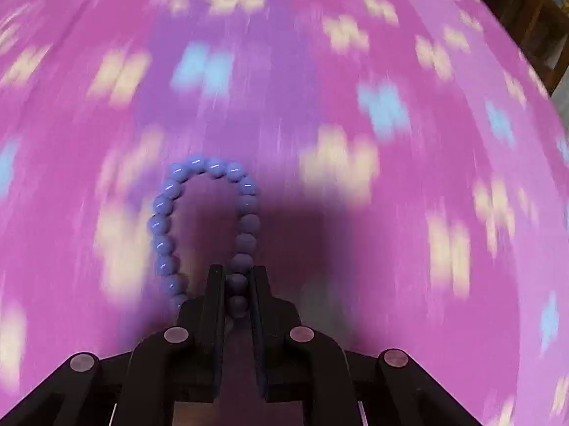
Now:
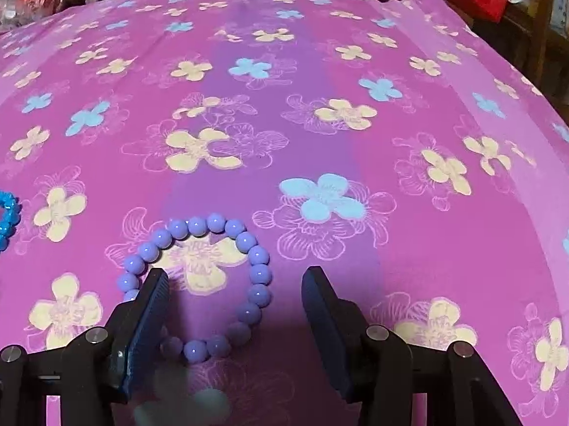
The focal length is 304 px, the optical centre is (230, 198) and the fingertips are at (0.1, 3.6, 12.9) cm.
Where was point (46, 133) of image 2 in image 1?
out of view
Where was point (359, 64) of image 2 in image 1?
[355, 54]
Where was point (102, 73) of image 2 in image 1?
[9, 79]
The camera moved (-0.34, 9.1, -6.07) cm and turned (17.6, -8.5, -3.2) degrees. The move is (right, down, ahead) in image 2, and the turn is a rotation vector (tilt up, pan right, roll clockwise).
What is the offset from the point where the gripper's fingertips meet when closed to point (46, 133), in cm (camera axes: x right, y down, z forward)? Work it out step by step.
Match in image 1: out of view, so can't triangulate
Estimated depth ≈ 21.8 cm
Right of the camera ≈ -15.4 cm
Down from the camera ≈ -5.5 cm
Offset = (right, down, depth) - fingertips = (-15.4, -5.5, 21.8) - (0.1, 3.6, 12.9) = (-15.5, -9.1, 8.9) cm
If I closed now, would that point be between the fingertips? no
